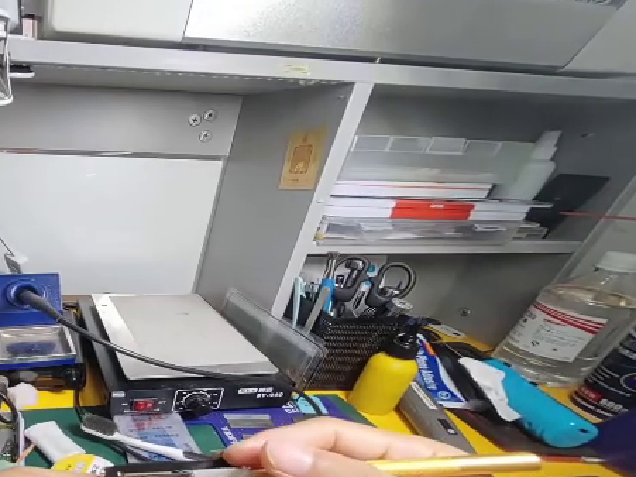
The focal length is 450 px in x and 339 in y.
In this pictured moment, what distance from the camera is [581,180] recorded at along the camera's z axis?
2.108 feet

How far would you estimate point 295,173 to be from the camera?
17.95 inches

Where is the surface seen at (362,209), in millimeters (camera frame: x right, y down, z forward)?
(32, -31, 464)

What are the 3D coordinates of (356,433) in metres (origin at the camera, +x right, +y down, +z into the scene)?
(0.017, 0.098, 0.185)

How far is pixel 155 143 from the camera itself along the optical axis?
20.35 inches

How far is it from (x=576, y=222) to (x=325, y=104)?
1.100 feet

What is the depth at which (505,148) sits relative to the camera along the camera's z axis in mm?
530

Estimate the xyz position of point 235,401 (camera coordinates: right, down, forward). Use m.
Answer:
(-0.055, 0.178, 0.374)

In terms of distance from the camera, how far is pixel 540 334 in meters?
0.586

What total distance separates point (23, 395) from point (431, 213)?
41.3cm

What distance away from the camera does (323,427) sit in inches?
7.22

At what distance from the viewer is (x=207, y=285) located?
0.601m

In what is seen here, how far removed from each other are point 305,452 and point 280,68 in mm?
331

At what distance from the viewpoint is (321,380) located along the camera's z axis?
0.456m

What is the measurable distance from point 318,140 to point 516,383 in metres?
0.329

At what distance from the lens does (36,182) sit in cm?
52.7

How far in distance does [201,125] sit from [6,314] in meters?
0.343
